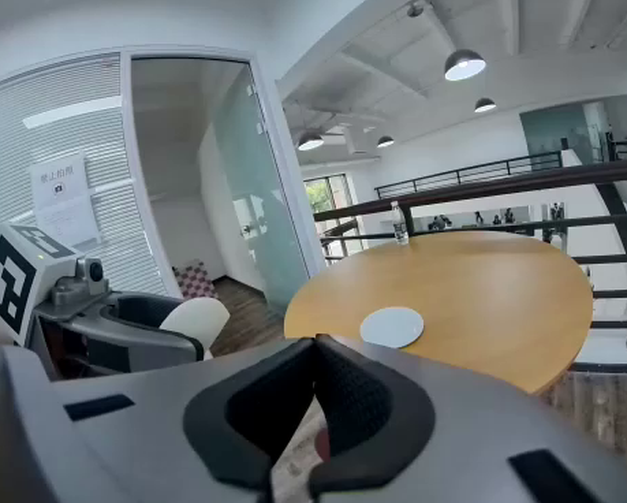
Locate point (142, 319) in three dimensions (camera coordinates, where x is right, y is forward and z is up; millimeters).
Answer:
(-171, 170, -71)

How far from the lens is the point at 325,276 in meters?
0.936

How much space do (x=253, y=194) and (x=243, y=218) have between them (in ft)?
1.303

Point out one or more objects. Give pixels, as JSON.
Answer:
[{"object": "block", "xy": [17, 280]}]

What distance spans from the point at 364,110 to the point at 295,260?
5574mm

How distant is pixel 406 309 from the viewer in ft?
1.689

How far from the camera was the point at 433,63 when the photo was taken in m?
3.294

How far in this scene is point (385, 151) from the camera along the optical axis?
21.452 ft

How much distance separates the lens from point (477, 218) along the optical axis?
4838mm

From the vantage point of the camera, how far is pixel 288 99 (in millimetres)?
3735

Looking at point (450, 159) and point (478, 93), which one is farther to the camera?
point (450, 159)

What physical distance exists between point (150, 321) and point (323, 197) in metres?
6.154

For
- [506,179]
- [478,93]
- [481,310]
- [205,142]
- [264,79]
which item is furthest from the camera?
[478,93]

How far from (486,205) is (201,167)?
7.119 metres

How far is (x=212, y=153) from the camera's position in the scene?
2.724 meters

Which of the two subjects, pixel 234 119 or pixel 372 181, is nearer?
pixel 234 119

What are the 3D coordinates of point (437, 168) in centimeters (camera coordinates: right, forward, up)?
(399.3, 562.1, 258.8)

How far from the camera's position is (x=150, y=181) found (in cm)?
311.4
